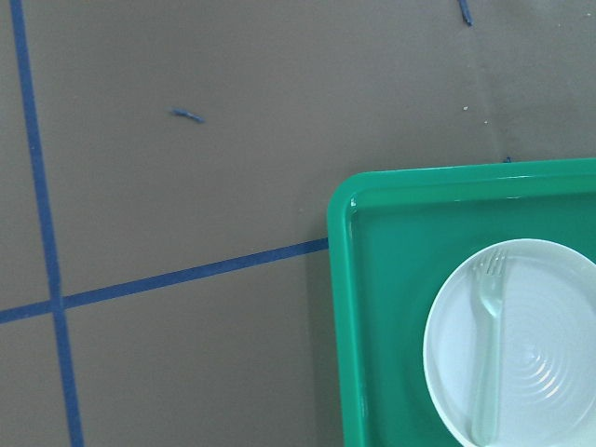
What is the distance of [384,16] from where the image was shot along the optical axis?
0.389m

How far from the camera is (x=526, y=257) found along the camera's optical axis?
0.345 meters

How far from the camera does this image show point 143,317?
34.7cm

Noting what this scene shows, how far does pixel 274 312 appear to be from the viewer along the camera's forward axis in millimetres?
357

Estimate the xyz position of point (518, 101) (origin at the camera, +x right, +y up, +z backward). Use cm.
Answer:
(19.7, 11.1, -38.7)

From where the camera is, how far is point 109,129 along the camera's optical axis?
0.358 meters

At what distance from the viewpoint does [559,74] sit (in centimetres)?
39.2

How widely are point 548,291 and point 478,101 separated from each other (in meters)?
0.173

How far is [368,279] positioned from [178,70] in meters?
0.238

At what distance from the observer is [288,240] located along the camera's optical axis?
1.191ft

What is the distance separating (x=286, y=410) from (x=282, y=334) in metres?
0.060

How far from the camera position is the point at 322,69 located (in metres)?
0.379

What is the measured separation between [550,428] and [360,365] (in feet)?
0.501

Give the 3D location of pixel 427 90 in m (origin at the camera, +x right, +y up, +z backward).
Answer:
(0.115, 0.119, -0.383)

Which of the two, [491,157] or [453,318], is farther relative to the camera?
[491,157]

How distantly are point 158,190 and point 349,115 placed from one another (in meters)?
0.175

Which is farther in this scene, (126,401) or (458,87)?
(458,87)

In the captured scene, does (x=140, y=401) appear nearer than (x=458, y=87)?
Yes

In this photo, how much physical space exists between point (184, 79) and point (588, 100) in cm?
36.1

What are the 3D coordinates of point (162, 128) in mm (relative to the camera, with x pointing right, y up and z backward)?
(-114, 81, -362)

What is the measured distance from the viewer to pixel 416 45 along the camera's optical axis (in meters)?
0.387
